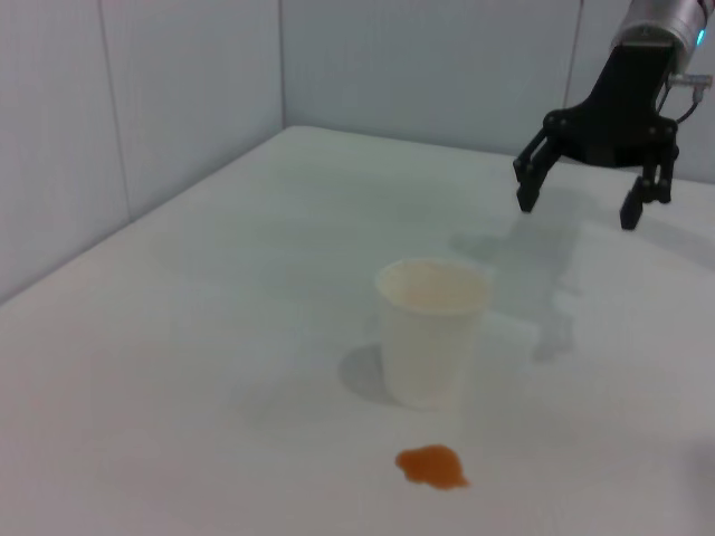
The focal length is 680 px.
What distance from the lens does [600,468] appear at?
41.0cm

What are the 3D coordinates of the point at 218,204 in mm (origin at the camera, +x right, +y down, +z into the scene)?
(-141, -71, 732)

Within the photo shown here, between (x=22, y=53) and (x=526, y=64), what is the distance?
588mm

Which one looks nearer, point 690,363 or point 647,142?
point 647,142

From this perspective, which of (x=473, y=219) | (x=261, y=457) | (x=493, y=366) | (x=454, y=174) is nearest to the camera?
(x=261, y=457)

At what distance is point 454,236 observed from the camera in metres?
0.693

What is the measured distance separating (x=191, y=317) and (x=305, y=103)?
1.761 feet

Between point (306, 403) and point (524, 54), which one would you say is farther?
point (524, 54)

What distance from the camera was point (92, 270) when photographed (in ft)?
1.938

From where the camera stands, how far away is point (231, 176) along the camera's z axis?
809 millimetres

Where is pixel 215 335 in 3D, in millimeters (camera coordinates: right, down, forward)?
(-101, 49, 511)

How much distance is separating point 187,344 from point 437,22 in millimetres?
576

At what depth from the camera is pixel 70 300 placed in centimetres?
54.5

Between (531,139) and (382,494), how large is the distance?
646 millimetres

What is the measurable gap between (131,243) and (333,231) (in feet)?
0.636

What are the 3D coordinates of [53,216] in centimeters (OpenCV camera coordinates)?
(-25.5, -4.7, 59.1)

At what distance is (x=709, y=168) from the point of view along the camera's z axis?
2.796ft

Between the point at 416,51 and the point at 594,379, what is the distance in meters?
0.557

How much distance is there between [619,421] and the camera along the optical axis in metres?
0.448

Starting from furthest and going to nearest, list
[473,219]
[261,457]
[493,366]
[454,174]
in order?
[454,174] → [473,219] → [493,366] → [261,457]

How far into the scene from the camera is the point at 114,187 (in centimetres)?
66.2

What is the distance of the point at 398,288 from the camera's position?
1.506 ft
